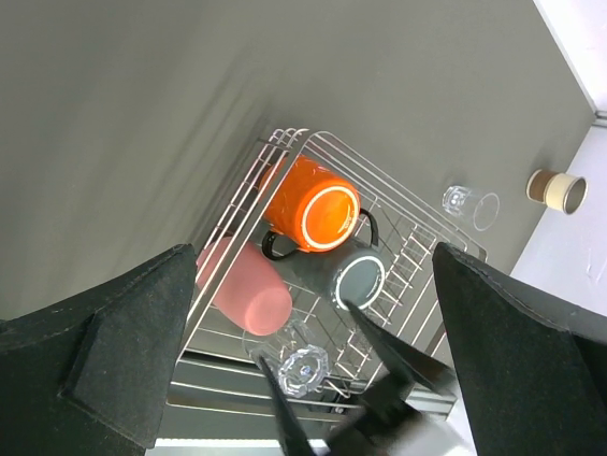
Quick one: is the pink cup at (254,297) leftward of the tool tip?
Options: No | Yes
Yes
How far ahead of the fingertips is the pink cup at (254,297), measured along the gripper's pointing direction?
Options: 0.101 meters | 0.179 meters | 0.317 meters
0.101 meters
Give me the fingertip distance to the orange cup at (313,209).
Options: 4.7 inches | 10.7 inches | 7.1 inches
10.7 inches
